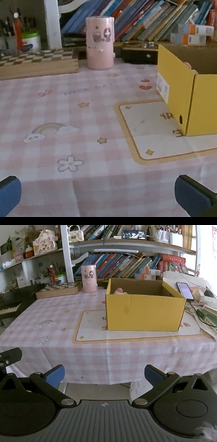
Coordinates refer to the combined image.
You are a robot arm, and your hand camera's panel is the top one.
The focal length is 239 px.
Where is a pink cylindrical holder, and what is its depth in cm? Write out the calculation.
Pixel: (99, 42)
Edges: (85, 43), (113, 43)
Size in the image = 113 - 85 = 28 px
Real size: about 8.4 cm
Depth = focal length * real size / size in the image = 239 * 8.4 / 28 = 71.7 cm
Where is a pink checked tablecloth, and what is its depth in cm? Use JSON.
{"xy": [47, 123], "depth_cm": 46.7}
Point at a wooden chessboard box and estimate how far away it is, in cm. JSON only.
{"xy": [34, 64], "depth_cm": 69.2}
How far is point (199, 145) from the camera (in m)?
0.38
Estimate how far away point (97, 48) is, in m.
0.70
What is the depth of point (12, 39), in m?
0.94
